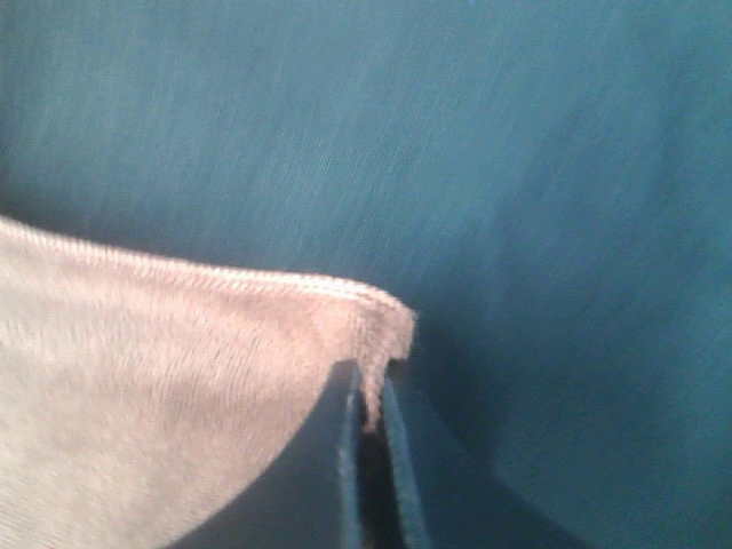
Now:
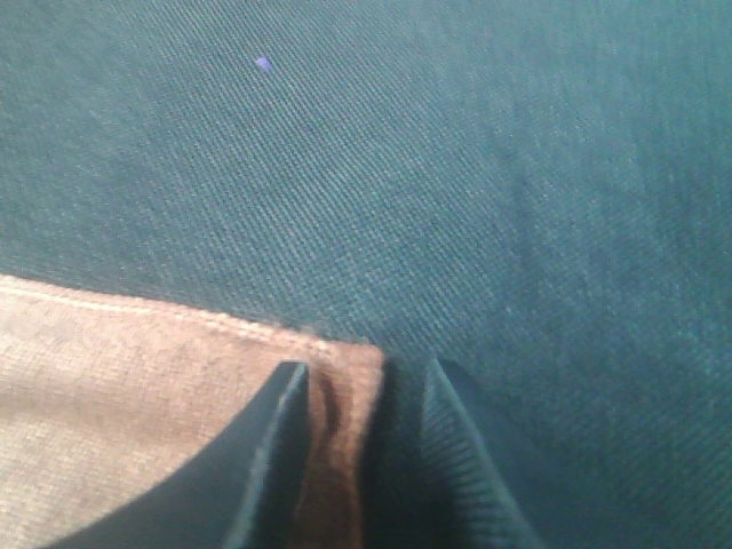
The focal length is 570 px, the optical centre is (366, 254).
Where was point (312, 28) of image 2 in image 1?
out of view
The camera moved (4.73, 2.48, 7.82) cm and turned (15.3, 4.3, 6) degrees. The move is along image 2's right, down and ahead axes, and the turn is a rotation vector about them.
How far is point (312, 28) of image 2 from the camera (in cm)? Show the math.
Same point in image 1: out of view, so can't triangulate
Estimated depth ≈ 18.3 cm
